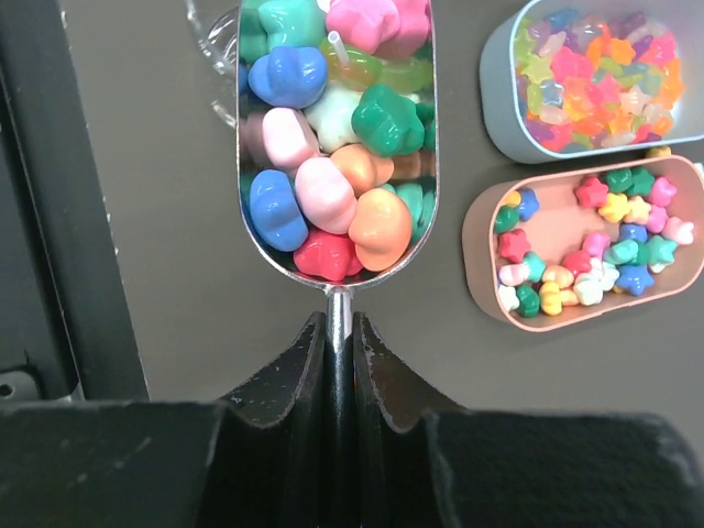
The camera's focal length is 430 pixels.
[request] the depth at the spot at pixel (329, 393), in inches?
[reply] About 4.2 in.
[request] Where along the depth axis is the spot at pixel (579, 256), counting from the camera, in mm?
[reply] It's roughly 316 mm from the lens.
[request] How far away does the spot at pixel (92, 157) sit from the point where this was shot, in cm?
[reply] I'd say 24.0 cm.
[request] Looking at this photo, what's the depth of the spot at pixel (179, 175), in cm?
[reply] Looks like 25.3 cm.
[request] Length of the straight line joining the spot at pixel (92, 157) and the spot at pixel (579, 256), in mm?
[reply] Close to 327 mm.
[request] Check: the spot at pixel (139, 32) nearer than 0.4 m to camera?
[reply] yes
